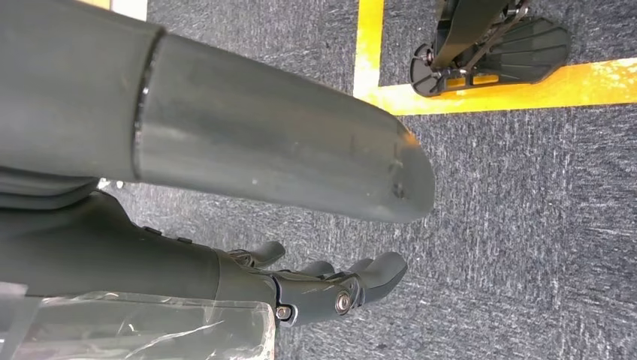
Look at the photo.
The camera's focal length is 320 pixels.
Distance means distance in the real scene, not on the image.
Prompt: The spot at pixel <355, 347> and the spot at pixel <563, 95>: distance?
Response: around 576 millimeters

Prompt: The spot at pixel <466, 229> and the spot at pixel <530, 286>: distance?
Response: around 119 millimeters

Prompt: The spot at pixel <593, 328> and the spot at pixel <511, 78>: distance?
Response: around 367 millimeters

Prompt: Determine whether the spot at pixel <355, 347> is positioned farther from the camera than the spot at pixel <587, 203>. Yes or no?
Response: yes

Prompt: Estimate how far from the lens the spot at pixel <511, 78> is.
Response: around 475 millimeters

